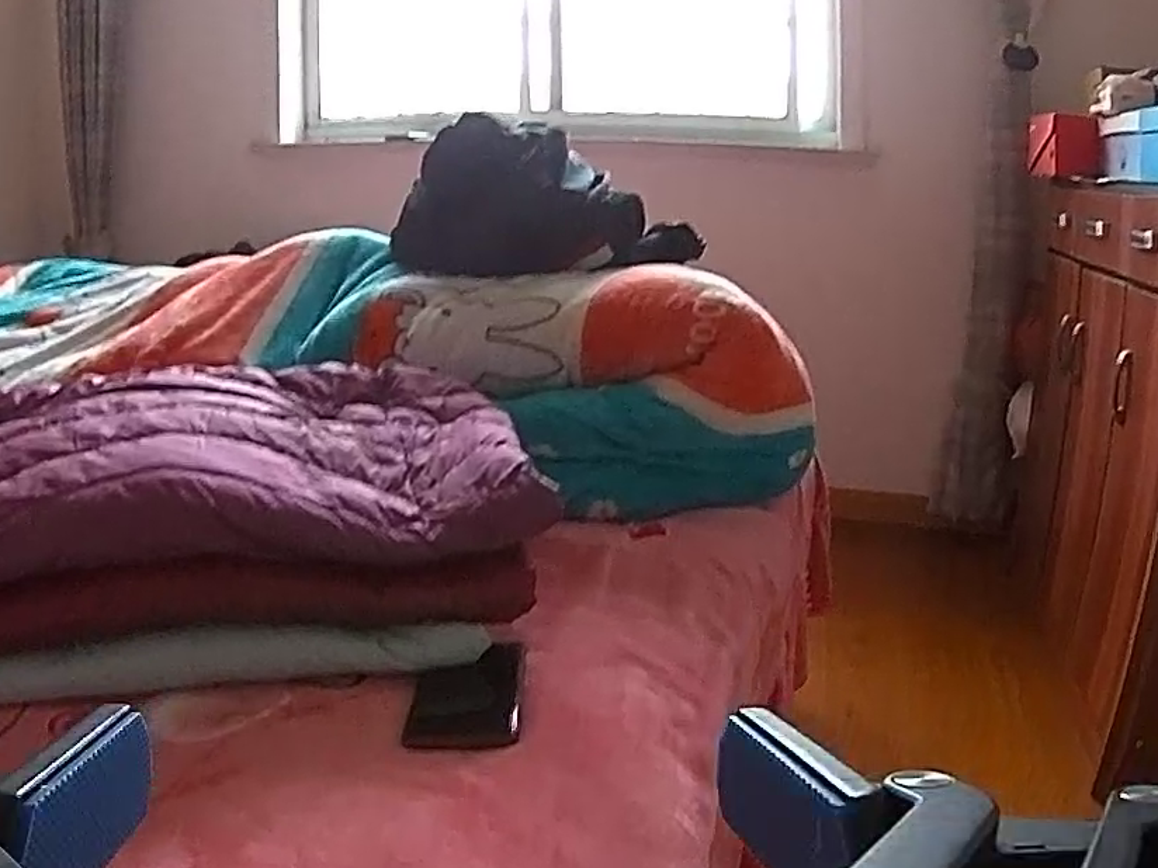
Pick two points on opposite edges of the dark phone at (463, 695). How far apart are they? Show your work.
Physical size: about 6.0 cm
Endpoints: (413, 695), (519, 695)
Size in the image = 519 - 413 = 106 px
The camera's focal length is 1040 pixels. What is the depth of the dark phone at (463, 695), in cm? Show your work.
Distance = focal length * physical size / size in the image = 1040 * 6.0 / 106 = 58.9 cm
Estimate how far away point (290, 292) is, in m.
1.12
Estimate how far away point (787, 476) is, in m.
0.89
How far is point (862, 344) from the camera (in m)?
2.06
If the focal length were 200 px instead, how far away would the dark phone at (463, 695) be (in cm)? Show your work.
Distance = focal length * physical size / size in the image = 200 * 6.0 / 106 = 11.3 cm
